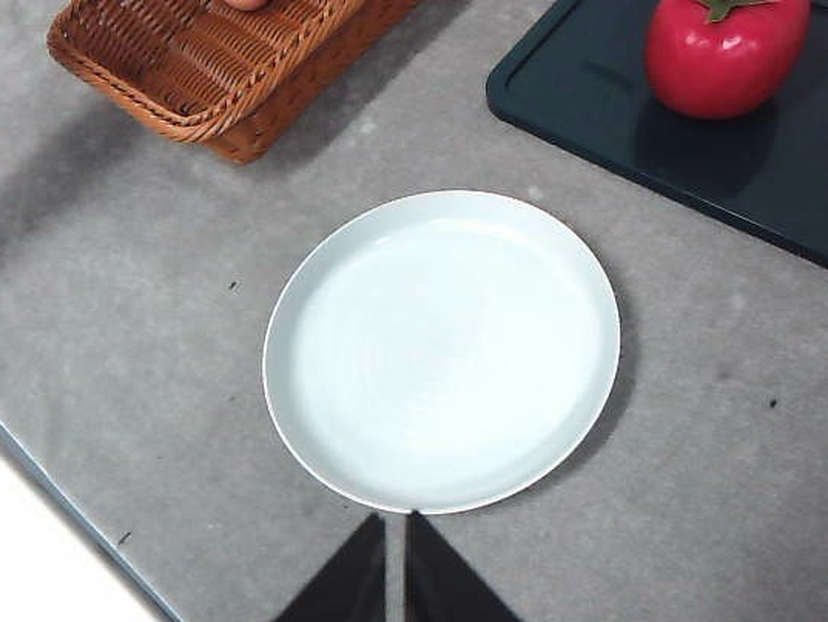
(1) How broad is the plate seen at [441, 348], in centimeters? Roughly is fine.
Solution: 18 centimeters
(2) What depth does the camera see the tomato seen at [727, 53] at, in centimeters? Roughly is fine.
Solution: 34 centimeters
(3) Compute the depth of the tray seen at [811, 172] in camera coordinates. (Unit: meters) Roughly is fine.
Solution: 0.36 meters
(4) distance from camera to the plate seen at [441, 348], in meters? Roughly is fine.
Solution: 0.37 meters
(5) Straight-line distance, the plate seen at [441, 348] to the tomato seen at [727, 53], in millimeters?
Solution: 200 millimeters
